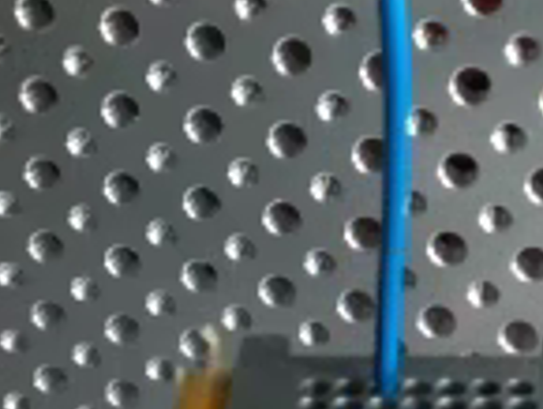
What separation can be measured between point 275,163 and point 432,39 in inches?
1.86

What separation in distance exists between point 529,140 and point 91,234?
0.367ft

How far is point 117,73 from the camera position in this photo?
267mm

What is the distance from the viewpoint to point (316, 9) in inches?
9.71

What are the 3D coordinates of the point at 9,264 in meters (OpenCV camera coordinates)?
(-0.067, 0.016, 0.300)

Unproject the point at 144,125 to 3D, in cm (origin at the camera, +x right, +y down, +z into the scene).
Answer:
(-2.9, -1.8, 27.0)

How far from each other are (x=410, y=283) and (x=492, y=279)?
0.02 metres

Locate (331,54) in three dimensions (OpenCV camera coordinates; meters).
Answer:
(0.013, -0.033, 0.250)

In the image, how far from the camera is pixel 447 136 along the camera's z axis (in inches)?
9.83

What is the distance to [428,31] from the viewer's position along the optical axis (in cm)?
24.5

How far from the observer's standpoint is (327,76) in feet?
0.83

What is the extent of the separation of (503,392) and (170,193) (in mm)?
170

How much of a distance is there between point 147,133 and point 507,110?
85 millimetres

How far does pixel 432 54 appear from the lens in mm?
243

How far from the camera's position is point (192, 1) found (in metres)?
0.25

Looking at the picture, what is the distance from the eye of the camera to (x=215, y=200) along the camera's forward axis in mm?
278

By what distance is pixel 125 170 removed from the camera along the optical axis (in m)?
0.28
